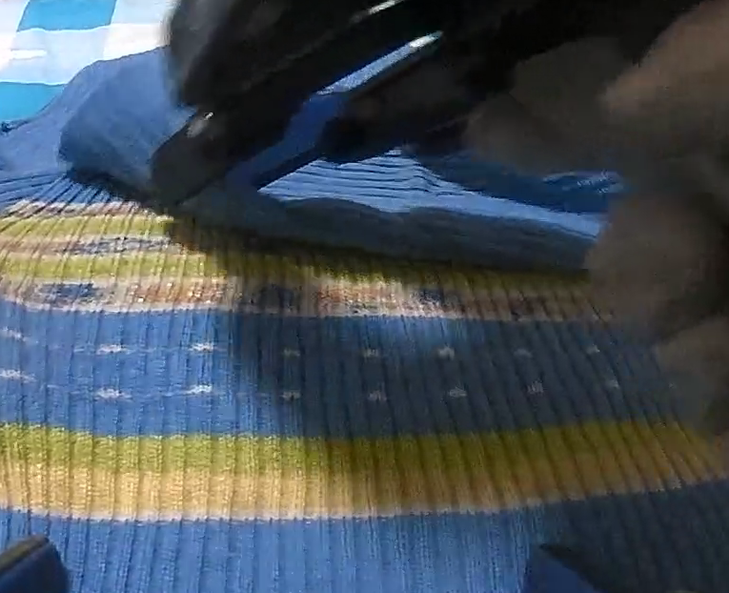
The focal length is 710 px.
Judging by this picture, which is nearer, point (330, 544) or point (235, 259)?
point (330, 544)

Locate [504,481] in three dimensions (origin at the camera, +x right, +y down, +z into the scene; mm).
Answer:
(34, 43, 163)

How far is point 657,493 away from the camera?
0.167 m

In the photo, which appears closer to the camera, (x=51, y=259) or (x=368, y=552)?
(x=368, y=552)

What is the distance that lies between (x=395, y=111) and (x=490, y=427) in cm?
8.1

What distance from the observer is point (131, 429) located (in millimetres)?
157

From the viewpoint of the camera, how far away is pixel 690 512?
0.163m

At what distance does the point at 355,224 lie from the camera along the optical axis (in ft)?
0.697

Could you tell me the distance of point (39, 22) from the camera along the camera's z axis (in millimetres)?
348

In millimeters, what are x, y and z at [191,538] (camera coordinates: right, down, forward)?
(-36, 51, 141)

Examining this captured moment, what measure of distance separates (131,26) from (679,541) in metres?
0.349

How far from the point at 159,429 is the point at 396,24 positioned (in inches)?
4.07

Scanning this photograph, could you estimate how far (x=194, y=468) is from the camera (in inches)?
6.01

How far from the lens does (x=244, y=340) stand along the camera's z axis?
182 millimetres

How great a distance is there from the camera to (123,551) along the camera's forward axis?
0.135 metres

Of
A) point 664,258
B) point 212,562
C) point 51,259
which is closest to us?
point 664,258

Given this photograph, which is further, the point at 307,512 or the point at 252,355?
the point at 252,355

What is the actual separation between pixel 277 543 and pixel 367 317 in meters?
0.073

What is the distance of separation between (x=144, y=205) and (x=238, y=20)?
0.366 feet

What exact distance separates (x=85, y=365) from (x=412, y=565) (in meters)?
0.092

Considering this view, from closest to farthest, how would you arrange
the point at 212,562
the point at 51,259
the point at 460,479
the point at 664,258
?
the point at 664,258 < the point at 212,562 < the point at 460,479 < the point at 51,259

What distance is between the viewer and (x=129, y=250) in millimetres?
199

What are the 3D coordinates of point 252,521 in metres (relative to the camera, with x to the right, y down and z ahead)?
(-0.024, 0.048, 0.146)
